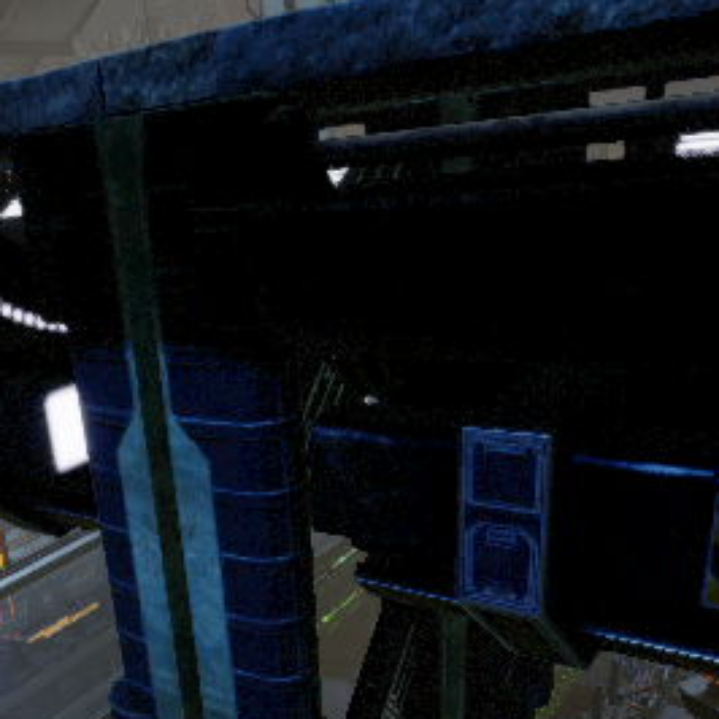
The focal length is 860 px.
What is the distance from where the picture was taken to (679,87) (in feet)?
209

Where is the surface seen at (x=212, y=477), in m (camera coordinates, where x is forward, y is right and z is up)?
(2.96, -0.52, -0.42)

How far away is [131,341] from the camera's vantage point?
9.79 ft

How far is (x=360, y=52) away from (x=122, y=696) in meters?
2.97

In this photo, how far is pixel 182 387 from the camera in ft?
9.60

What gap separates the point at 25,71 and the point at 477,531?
4531 centimetres

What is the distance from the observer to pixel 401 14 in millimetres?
1640

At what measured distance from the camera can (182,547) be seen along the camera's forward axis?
3093 mm

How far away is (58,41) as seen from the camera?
40.4 metres

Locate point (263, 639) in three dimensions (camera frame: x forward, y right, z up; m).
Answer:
(3.04, -0.35, -1.03)

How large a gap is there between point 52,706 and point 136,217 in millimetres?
16719

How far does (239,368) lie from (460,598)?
3.28 ft

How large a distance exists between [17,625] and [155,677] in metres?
14.4

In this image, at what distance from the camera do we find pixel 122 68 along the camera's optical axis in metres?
1.94

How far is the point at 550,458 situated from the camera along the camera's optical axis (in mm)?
2279

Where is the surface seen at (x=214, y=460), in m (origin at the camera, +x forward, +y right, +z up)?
(2.94, -0.51, -0.36)

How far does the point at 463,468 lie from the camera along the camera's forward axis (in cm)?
240
